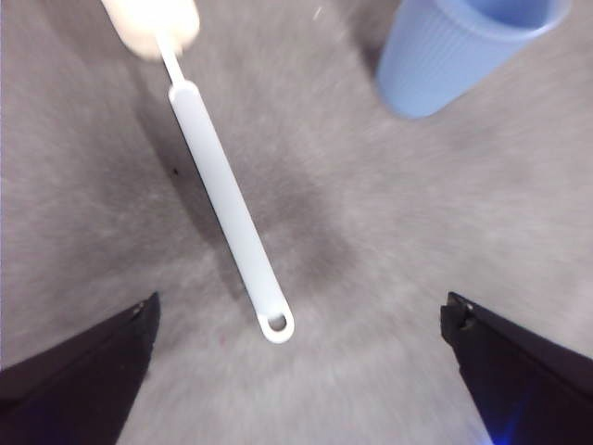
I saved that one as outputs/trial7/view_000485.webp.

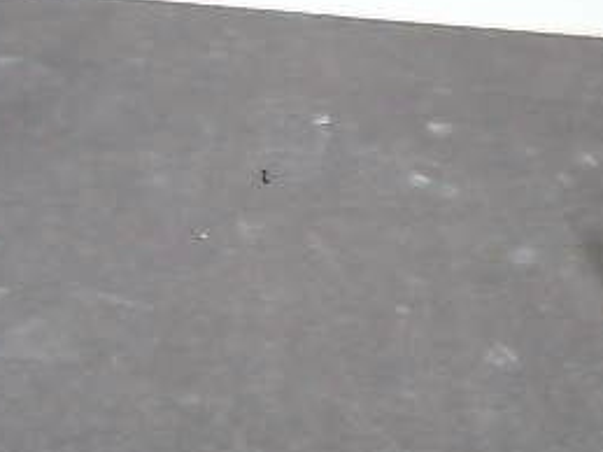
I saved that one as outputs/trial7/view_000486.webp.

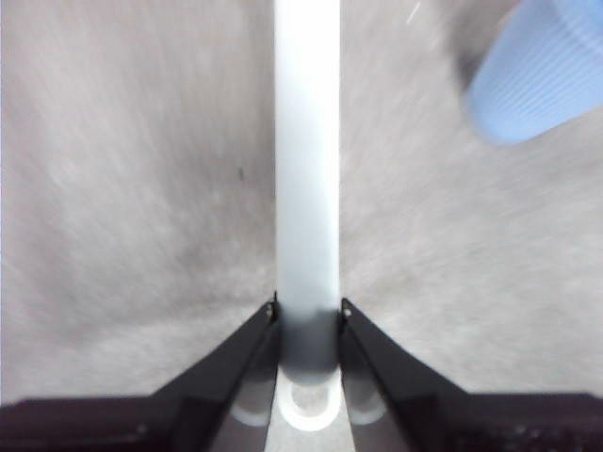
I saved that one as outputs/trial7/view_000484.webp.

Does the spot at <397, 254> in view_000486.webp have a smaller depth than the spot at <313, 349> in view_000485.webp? No
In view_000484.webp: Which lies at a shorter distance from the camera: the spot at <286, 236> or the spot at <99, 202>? The spot at <286, 236>
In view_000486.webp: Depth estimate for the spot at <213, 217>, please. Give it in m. 0.468 m
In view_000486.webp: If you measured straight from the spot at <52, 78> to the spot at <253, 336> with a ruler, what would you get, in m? 0.279 m
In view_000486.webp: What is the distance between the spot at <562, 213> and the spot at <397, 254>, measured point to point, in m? 0.098 m
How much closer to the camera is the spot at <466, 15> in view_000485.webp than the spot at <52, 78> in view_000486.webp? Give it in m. 0.385 m
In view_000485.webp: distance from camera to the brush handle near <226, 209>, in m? 0.249 m
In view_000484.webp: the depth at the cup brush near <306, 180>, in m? 0.114 m
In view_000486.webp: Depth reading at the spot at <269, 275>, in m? 0.424 m
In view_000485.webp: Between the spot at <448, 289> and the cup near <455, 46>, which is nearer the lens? The cup near <455, 46>
